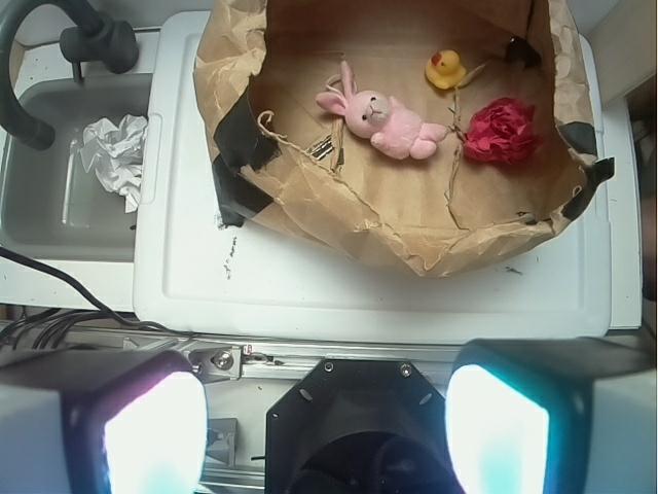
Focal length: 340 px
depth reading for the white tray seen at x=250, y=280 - 28.6 centimetres
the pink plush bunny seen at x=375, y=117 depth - 25.8 centimetres
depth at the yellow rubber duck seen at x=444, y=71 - 27.6 centimetres
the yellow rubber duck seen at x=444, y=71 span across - 2.8 centimetres
